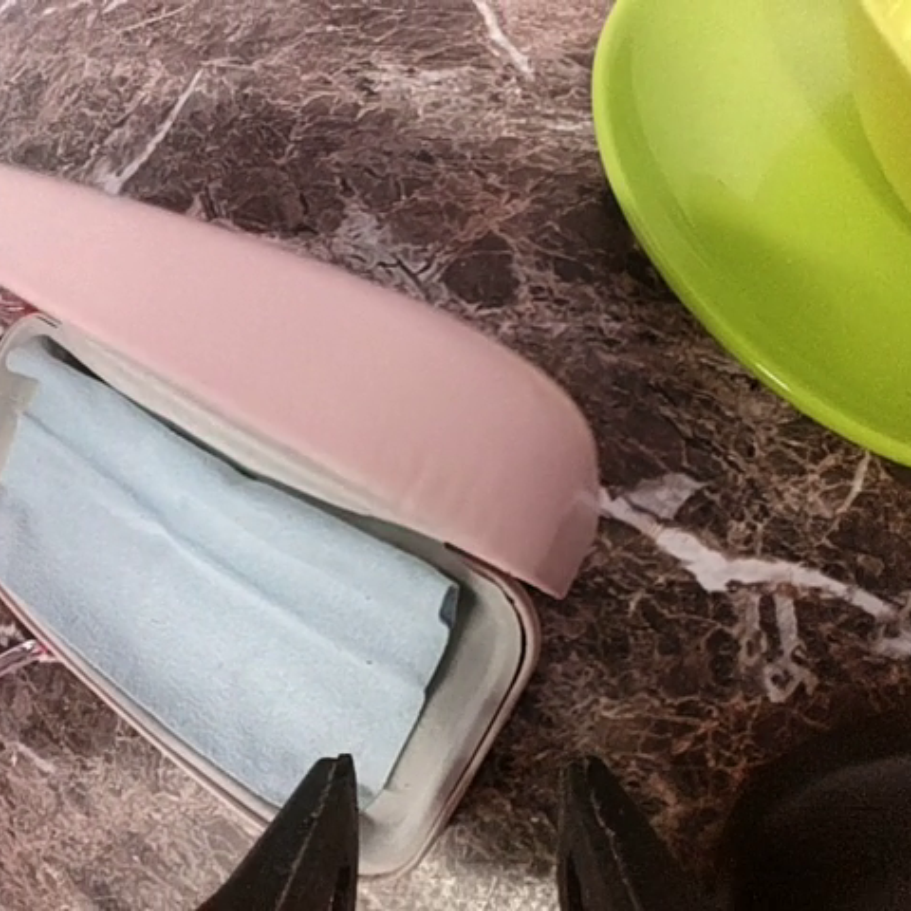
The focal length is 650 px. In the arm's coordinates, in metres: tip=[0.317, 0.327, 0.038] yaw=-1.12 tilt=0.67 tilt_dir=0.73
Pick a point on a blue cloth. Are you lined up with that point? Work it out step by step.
Blue cloth: pixel (279, 636)
Where the gripper would land if lowered vertically: (477, 760)
Offset right in the image ~ -0.042 m
Offset up in the image ~ 0.021 m
Image right, in the arm's axes = (cos(yaw), sin(yaw)) = (cos(-1.12), sin(-1.12)) = (0.436, -0.900)
Image up, in the arm's axes = (-sin(yaw), cos(yaw)) = (0.900, 0.436)
Move = offset right * image right + offset up * image up = -0.042 * (0.436, -0.900) + 0.021 * (0.900, 0.436) = (0.001, 0.047) m
Goal = tip + move = (0.317, 0.327) + (0.001, 0.047) = (0.318, 0.374) m
Length of the move = sqrt(0.001**2 + 0.047**2) = 0.047 m
Lined up (within 0.02 m)? 0.047 >= 0.02, so no
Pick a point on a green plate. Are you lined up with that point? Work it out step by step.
Green plate: pixel (744, 175)
Where the gripper would land if lowered vertically: (477, 760)
Offset right in the image ~ 0.060 m
Offset up in the image ~ 0.114 m
Image right, in the arm's axes = (cos(yaw), sin(yaw)) = (cos(-1.12), sin(-1.12)) = (0.436, -0.900)
Image up, in the arm's axes = (-sin(yaw), cos(yaw)) = (0.900, 0.436)
Move = offset right * image right + offset up * image up = 0.060 * (0.436, -0.900) + 0.114 * (0.900, 0.436) = (0.129, -0.004) m
Goal = tip + move = (0.317, 0.327) + (0.129, -0.004) = (0.446, 0.323) m
Length of the move = sqrt(0.129**2 + (-0.004)**2) = 0.129 m
Lined up (within 0.02 m)? 0.129 >= 0.02, so no
